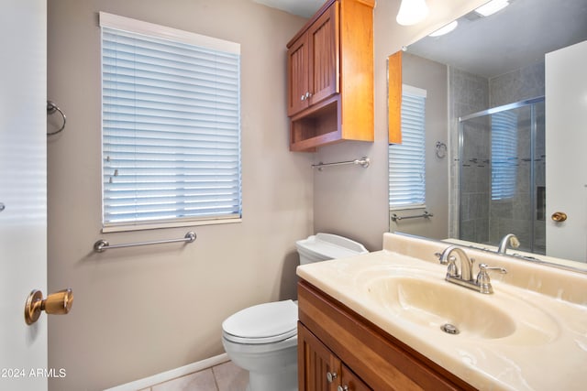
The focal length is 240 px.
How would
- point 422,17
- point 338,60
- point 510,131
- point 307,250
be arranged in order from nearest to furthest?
point 510,131 → point 422,17 → point 338,60 → point 307,250

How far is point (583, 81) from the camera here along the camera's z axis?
2.31 ft

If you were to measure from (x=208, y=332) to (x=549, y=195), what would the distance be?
6.10ft

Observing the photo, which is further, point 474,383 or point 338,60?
point 338,60

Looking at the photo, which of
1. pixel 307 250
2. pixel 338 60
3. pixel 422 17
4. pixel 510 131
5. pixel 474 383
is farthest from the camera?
pixel 307 250

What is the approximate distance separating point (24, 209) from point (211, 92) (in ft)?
4.40

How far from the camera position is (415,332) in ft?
1.80

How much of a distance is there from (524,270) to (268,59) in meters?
1.84

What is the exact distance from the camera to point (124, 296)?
4.58 feet

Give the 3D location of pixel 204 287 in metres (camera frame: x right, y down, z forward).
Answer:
(-0.58, 0.61, 1.59)

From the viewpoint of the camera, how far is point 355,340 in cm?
70

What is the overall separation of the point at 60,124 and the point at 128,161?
34cm

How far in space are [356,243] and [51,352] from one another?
1.73 m

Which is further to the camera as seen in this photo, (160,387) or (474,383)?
(160,387)

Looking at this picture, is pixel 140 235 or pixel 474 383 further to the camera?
pixel 140 235

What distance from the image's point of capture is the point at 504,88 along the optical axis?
0.87 meters

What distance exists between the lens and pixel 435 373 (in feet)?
1.65

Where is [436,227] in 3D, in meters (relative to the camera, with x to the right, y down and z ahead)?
(0.66, 0.15, 1.11)

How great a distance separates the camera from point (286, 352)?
1209 mm

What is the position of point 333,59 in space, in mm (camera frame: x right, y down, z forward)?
(214, -735, 1299)

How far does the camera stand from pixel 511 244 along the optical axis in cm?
86

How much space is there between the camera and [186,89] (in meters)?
1.55

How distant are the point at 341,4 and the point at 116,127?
1.42 metres
